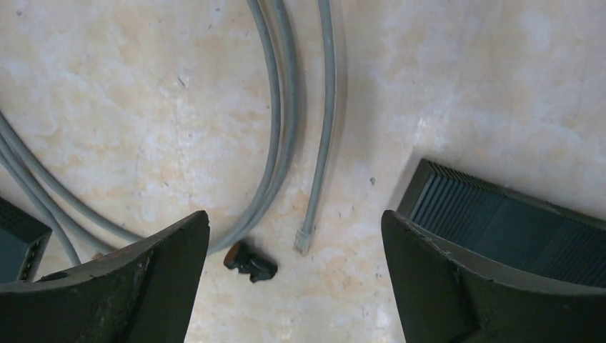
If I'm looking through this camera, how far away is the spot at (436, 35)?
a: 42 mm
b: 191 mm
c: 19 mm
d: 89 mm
b
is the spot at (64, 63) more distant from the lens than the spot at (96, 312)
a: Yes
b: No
a
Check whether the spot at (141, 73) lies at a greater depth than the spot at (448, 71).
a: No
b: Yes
b
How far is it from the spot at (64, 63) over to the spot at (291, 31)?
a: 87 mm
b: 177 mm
b
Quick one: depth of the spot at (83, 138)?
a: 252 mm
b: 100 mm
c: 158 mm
a
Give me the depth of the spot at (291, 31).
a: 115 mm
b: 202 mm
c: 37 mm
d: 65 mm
b
